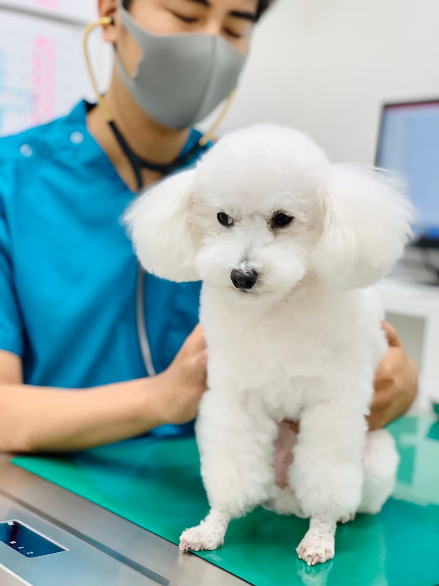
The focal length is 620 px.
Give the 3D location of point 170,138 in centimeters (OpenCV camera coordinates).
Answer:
(-10, -31, 122)

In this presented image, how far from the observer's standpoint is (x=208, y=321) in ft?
2.32

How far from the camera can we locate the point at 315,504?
67 cm

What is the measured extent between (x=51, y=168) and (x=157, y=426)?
19.9 inches

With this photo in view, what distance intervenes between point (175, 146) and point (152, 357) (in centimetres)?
42

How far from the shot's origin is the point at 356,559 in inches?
26.0

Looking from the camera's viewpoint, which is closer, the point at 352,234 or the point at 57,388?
the point at 352,234

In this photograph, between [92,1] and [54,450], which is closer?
[54,450]

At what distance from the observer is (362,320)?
691 mm

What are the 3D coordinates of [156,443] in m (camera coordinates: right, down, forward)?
(-0.11, 0.25, 1.04)

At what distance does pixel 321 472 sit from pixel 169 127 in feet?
2.38

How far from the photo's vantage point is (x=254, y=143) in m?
0.62

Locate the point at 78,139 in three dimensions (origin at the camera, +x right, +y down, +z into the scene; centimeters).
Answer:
(-26, -29, 116)

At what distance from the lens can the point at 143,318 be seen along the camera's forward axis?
3.72 ft

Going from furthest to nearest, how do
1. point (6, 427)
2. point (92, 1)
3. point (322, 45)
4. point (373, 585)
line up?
point (322, 45)
point (92, 1)
point (6, 427)
point (373, 585)

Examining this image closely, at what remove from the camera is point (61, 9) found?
5.67 feet

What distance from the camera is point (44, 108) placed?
179 centimetres

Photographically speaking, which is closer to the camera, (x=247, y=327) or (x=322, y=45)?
(x=247, y=327)

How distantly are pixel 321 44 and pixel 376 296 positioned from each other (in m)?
1.79

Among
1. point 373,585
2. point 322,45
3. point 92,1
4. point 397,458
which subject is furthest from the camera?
point 322,45

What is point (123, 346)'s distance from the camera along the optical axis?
114 centimetres

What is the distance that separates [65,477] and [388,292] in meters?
1.06

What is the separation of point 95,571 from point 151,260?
1.08ft
